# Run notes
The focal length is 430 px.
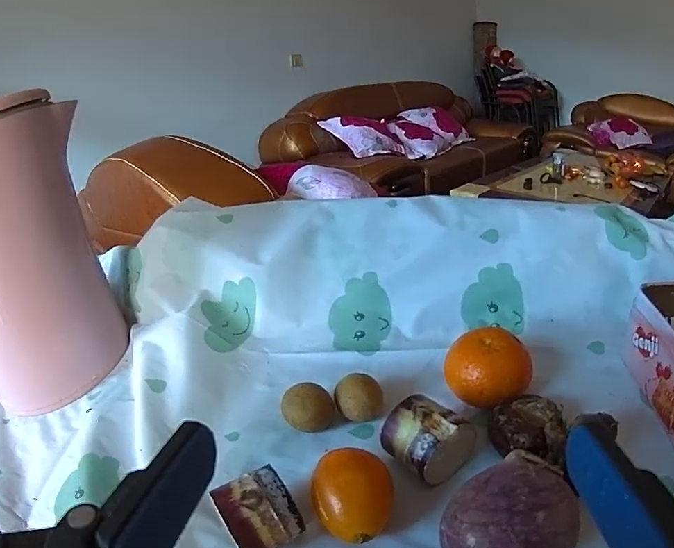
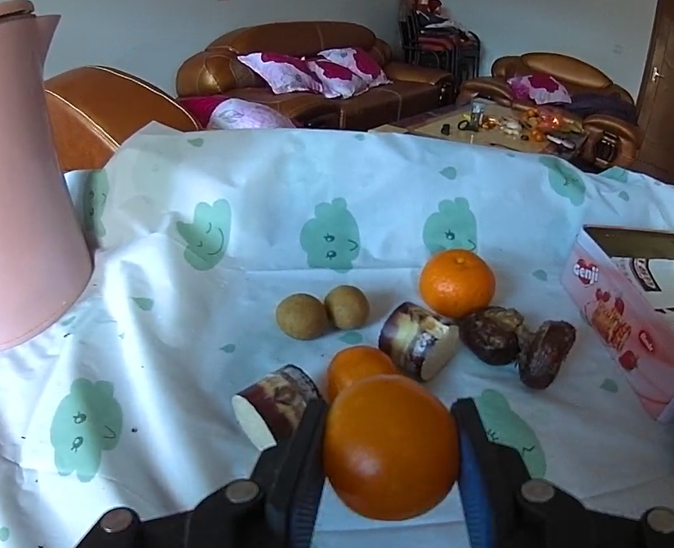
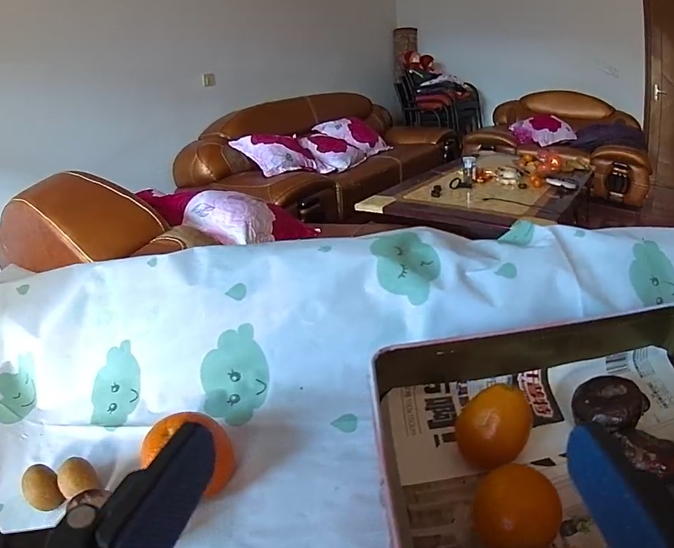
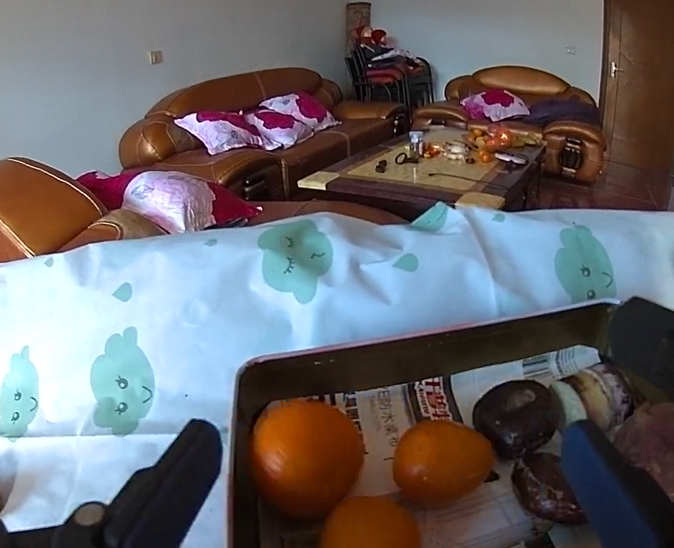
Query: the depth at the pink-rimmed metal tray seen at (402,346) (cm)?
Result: 18.8 centimetres
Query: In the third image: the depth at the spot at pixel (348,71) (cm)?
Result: 362.9 centimetres
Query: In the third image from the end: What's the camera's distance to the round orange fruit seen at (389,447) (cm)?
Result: 9.0 centimetres
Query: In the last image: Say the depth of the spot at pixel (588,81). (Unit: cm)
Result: 324.0 centimetres
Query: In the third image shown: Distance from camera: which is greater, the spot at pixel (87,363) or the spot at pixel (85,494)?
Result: the spot at pixel (87,363)
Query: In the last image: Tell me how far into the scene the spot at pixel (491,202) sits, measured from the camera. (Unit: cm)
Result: 133.5 centimetres
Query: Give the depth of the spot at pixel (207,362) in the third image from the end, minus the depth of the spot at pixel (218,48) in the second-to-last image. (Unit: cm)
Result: -234.1 centimetres
